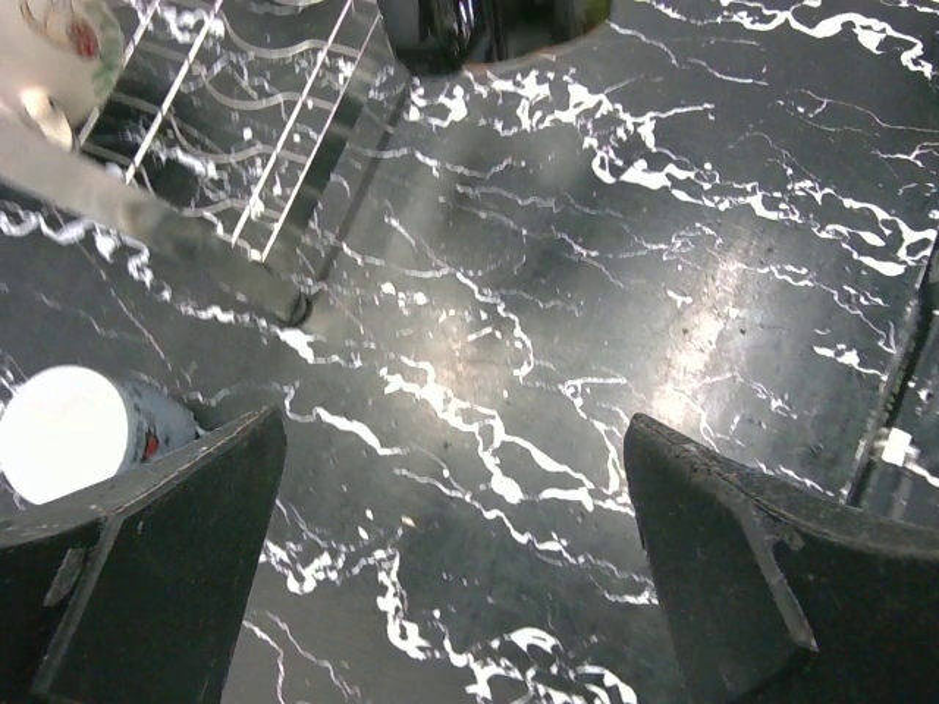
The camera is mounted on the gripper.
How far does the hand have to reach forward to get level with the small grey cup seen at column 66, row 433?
2.8 inches.
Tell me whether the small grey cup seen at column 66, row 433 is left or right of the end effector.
Left.
